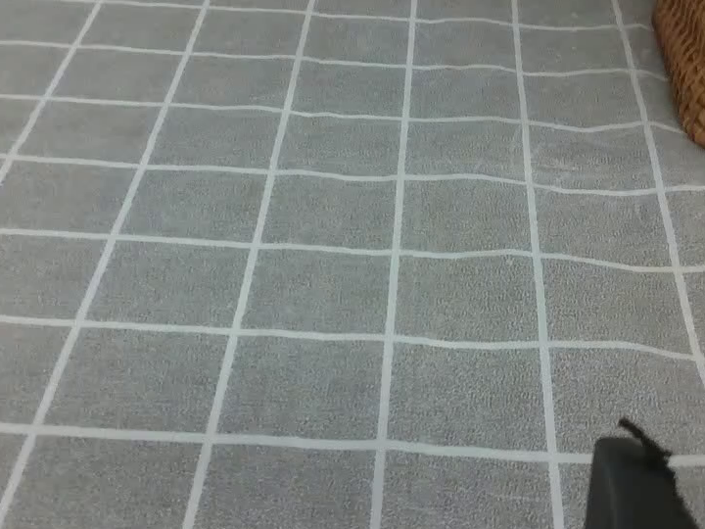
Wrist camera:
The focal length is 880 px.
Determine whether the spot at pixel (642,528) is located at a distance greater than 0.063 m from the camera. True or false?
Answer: true
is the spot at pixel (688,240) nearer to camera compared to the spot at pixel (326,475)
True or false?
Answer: false
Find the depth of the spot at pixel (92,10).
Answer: 0.410 m
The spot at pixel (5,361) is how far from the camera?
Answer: 0.268 m
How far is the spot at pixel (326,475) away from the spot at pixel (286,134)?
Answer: 0.152 m
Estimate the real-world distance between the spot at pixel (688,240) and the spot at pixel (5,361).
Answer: 0.227 m
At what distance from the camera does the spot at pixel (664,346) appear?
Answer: 0.272 m
